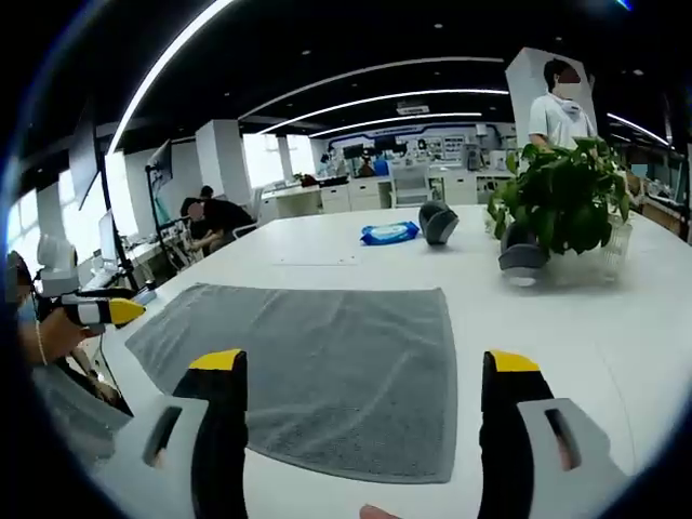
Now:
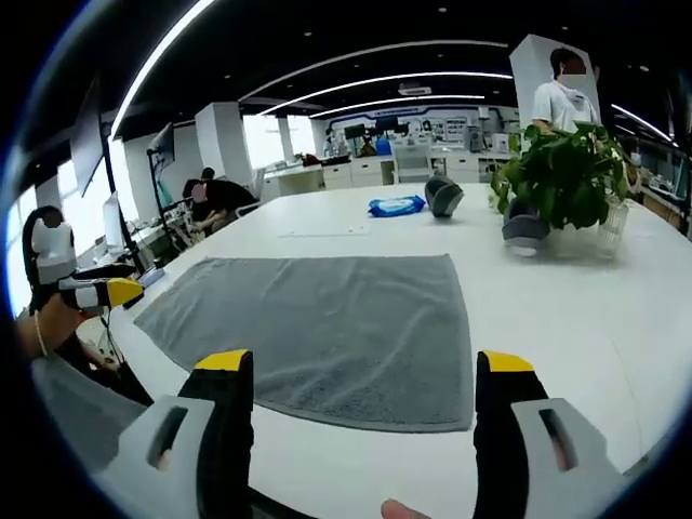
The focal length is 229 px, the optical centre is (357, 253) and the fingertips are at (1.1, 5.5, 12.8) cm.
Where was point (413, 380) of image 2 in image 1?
[393, 430]
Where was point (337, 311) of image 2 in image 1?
[322, 350]
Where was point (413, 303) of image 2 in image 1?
[399, 344]
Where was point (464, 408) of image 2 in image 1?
[444, 459]
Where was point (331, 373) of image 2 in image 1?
[309, 418]
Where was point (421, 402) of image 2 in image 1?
[399, 454]
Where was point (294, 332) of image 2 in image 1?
[276, 371]
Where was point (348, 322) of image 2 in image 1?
[332, 363]
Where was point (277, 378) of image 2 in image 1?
[256, 418]
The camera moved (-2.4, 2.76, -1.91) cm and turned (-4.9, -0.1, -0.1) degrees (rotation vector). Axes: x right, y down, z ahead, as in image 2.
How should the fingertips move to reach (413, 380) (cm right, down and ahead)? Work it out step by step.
Same point in image 1: (393, 430)
Lens distortion: significant, but it mostly cancels in the depth
With the camera's turn undone = (393, 430) rotated by (4.9, 0.1, 0.1) degrees = (391, 401)
Parallax in x = 391 - 413 = -22 px
Pixels from centre = 391 - 357 = 34 px
Depth = (focal length * move right - pixels from centre * move ahead) / parallax = (229 * (-2.4) - 34 * (-1.91)) / (-22) = (-549.6 - (-64.94)) / (-22) = -484.66 / (-22) = 22.0 cm
Right of the camera: about 6.2 cm
Down from the camera: about 14.0 cm
From the fingertips = (right, down, depth) - fingertips = (6.2, 14.0, 22.0) - (1.1, 5.5, 12.8) = (5.1, 8.5, 9.2) cm
Between the fingers? no
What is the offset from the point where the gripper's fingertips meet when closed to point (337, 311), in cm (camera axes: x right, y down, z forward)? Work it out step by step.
Same point in image 1: (322, 350)
Lens distortion: too large to triangulate
Estimated depth: about 34.2 cm
Right of the camera: about -3.0 cm
Down from the camera: about 9.0 cm
From the fingertips = (right, down, depth) - fingertips = (-3.0, 9.0, 34.2) - (1.1, 5.5, 12.8) = (-4.1, 3.5, 21.4) cm
Between the fingers? no
